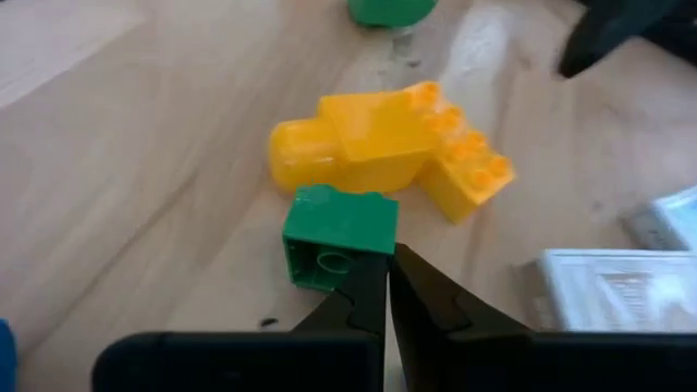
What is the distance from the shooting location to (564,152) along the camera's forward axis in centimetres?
20.9

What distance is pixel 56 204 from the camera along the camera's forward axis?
0.115 meters

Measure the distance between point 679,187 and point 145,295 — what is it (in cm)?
30.1

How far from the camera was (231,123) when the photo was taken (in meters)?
0.151

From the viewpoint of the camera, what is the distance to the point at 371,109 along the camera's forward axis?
0.445 ft

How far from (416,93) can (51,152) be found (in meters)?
0.145

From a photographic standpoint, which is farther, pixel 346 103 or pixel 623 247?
pixel 623 247

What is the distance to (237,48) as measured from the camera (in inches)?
6.87

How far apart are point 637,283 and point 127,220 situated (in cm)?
19.8

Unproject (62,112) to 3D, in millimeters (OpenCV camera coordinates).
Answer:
(-108, -32, 131)

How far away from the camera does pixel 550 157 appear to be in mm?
203

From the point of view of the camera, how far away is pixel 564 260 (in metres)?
0.140

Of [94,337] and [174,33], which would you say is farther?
[174,33]

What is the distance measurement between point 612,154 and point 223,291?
9.53 inches

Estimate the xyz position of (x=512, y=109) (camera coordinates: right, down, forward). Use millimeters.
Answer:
(99, -54, 216)

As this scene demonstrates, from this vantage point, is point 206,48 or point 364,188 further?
point 206,48

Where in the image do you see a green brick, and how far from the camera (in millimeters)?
[339,235], 100 millimeters

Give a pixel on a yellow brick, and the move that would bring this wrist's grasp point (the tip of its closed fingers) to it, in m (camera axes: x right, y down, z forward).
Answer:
(380, 142), offset (0.000, -0.038, 0.019)

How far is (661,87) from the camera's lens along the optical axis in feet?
0.964
